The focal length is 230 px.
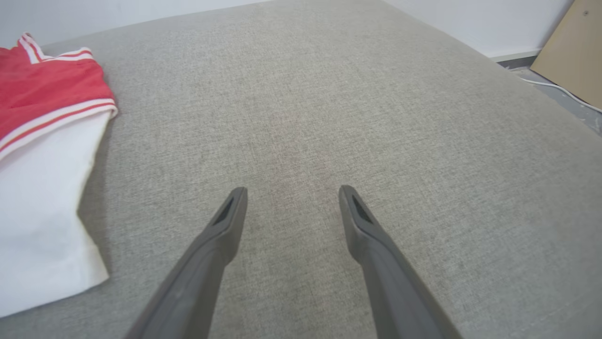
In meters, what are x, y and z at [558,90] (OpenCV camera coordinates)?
(0.891, -0.267, 0.762)

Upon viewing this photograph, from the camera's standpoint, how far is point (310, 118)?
0.517 ft

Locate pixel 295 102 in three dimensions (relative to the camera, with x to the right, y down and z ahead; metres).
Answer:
(-0.004, -0.047, 0.167)

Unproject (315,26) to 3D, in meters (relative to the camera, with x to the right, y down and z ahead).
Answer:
(0.016, -0.150, 0.245)

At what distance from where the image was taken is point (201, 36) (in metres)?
0.232

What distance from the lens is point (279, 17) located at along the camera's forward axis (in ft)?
0.875

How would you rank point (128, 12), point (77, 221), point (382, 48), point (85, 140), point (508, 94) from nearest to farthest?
point (77, 221)
point (85, 140)
point (508, 94)
point (382, 48)
point (128, 12)

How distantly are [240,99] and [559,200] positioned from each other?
0.208 m

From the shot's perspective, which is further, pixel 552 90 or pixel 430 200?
pixel 552 90

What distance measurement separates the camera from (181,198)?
0.125 metres

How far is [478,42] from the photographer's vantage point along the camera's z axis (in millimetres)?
693

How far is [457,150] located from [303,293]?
0.127m

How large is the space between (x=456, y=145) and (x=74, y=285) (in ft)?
0.719

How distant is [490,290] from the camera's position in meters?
0.103

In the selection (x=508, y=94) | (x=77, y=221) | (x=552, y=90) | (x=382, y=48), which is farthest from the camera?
(x=552, y=90)

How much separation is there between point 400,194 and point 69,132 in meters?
0.205

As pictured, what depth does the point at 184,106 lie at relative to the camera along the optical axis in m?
0.163

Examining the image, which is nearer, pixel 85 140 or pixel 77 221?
pixel 77 221

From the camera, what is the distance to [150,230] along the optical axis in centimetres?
11.5

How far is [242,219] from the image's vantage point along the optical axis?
0.313 ft

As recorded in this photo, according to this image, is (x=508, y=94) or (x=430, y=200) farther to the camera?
(x=508, y=94)

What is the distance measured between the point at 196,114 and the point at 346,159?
106 mm
